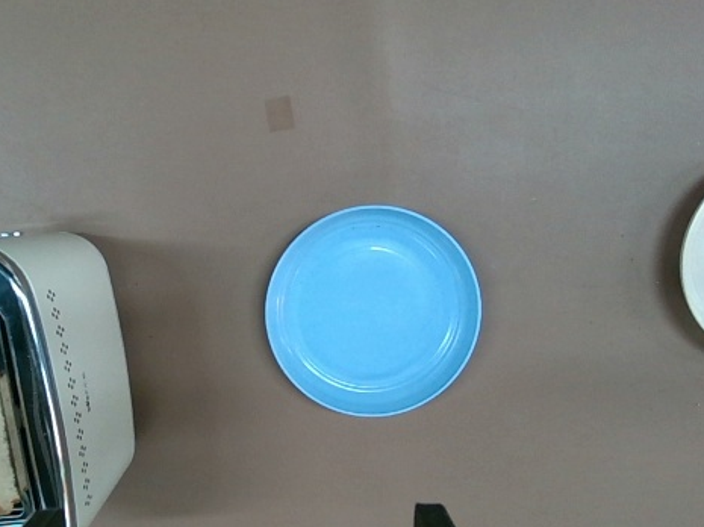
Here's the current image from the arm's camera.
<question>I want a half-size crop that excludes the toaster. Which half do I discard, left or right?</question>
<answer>left</answer>
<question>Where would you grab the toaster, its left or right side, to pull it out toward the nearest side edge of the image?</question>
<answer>left</answer>
